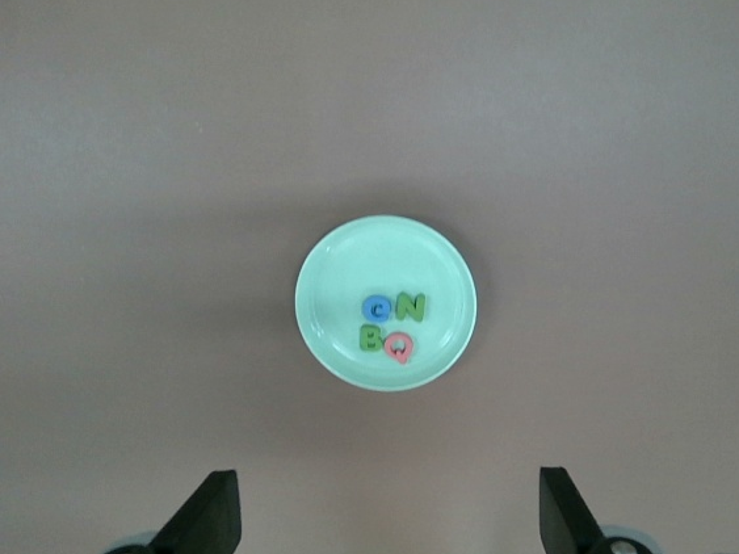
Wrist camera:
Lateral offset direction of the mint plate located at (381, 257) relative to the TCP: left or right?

For the mint plate located at (381, 257), it's left.

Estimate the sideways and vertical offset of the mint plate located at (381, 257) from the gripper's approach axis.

It's 1.2 inches to the left and 2.0 inches up in the gripper's frame.

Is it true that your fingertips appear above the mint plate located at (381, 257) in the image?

No.

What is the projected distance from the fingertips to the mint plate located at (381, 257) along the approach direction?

Estimated 16.1 inches.

